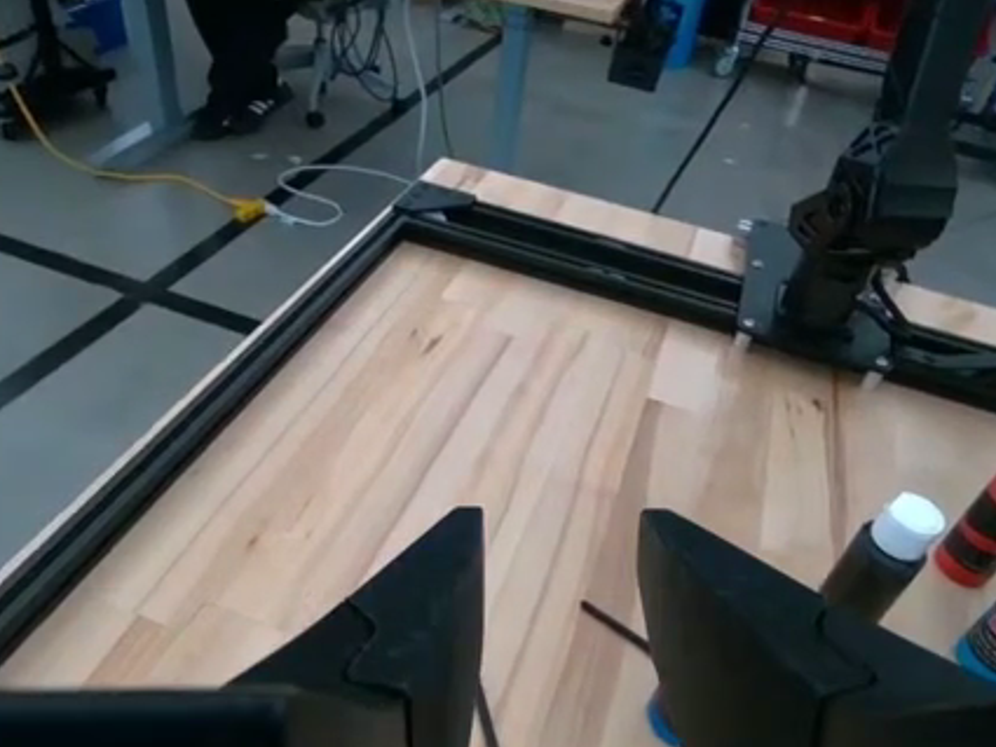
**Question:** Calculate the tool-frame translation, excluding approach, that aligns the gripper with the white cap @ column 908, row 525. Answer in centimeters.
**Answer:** Move 19 cm to the right and 12 cm down.

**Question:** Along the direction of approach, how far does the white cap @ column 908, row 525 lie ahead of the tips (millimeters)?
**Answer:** 228 mm forward.

